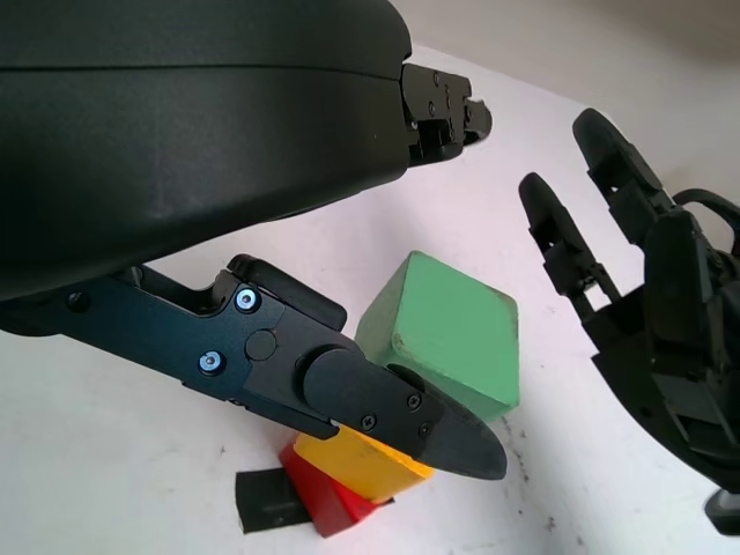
Is the surface at (482, 256) less than 0.6 m away from where the picture was taken? (Y/N)
Y.
How far away does the surface at (349, 302) sit from the point where this was shot (metres)? No need to be exact.
Looks like 0.32 m.
The surface at (475, 485) closer than 0.6 m to the lens? (Y/N)
Y.
Does the camera see the surface at (522, 280) from a shorter distance than the surface at (237, 294)? (Y/N)
N.
depth from camera for the surface at (570, 357)
In metres, please. No need to be exact.
The surface at (570, 357) sits about 0.39 m away.
Depth of the surface at (109, 516) from the viewer (metres)? No need to be exact.
Its depth is about 0.20 m.
